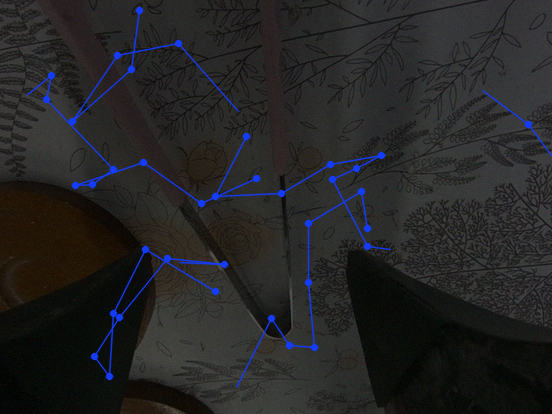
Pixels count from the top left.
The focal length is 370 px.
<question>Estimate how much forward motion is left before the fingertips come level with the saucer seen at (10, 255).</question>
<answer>1.2 centimeters</answer>
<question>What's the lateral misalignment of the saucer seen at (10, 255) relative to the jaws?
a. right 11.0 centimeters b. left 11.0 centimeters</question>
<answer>b. left 11.0 centimeters</answer>
